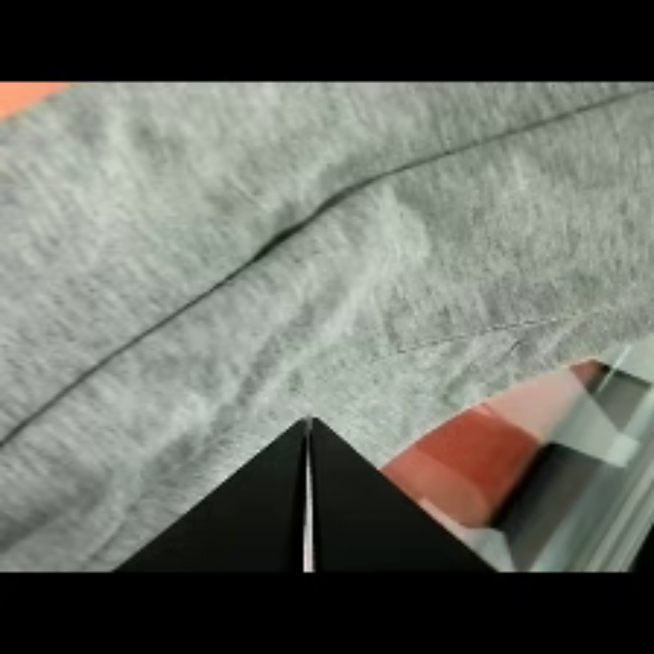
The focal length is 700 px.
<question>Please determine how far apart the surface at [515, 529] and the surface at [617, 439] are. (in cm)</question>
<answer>13.2</answer>
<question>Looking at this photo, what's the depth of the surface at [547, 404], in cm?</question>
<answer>40.5</answer>
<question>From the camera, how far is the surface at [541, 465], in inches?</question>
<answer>16.7</answer>
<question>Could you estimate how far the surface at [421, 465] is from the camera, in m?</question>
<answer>0.323</answer>
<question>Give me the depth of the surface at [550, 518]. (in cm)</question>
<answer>44.4</answer>
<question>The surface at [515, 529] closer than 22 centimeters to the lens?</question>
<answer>No.</answer>
